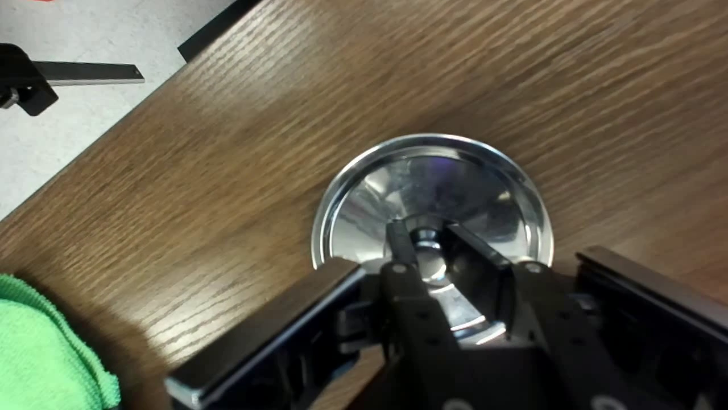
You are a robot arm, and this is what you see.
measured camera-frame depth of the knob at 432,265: 170 mm
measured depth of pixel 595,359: 80 mm
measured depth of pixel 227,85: 172 mm
